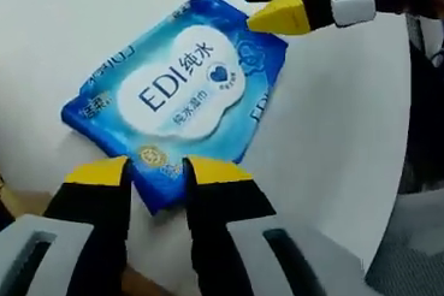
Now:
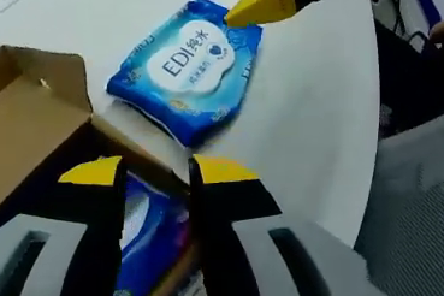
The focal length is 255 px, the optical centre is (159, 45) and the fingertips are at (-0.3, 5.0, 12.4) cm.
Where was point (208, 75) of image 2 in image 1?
[203, 113]
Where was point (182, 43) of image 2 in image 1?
[173, 61]
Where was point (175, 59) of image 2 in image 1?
[158, 85]
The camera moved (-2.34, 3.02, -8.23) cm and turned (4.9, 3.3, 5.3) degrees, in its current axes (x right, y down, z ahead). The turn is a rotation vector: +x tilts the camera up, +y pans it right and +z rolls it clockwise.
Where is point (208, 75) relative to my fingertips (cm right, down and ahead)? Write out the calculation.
In image 1: (203, 113)
Lens distortion: small
Corrected for the turn = (203, 113) rotated by (-4.9, -3.3, -5.3) degrees = (196, 132)
Shift in y = 132 - 75 = 57 px
Pixels from centre = 132 - 45 = 87 px
Depth = (focal length · move down - pixels from centre · move ahead) / shift = (255 · 3.02 - 87 · (-8.23)) / 57 = (770.1 - (-716.01)) / 57 = 1486.11 / 57 = 26.1 cm
Right of the camera = (x - centre x) · depth / focal length = (208 - 159) · 26.1 / 255 = 5.0 cm
Down from the camera = (y - centre y) · depth / focal length = (75 - 45) · 26.1 / 255 = 3.1 cm
Offset = (right, down, depth) - fingertips = (5.0, 3.1, 26.1) - (-0.3, 5.0, 12.4) = (5.3, -1.9, 13.7) cm
If I closed now, would that point be between the fingertips? no
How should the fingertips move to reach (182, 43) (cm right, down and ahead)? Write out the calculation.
In image 1: (173, 61)
Lens distortion: small
Corrected for the turn = (173, 61) rotated by (-4.9, -3.3, -5.3) degrees = (161, 82)
Shift in y = 82 - 43 = 39 px
Pixels from centre = 82 - 45 = 37 px
Depth = (focal length · move down - pixels from centre · move ahead) / shift = (255 · 3.02 - 37 · (-8.23)) / 39 = (770.1 - (-304.51)) / 39 = 1074.61 / 39 = 27.6 cm
Right of the camera = (x - centre x) · depth / focal length = (182 - 159) · 27.6 / 255 = 2.5 cm
Down from the camera = (y - centre y) · depth / focal length = (43 - 45) · 27.6 / 255 = -0.2 cm
Offset = (right, down, depth) - fingertips = (2.5, -0.2, 27.6) - (-0.3, 5.0, 12.4) = (2.8, -5.2, 15.2) cm
If I closed now, would that point be between the fingertips? no
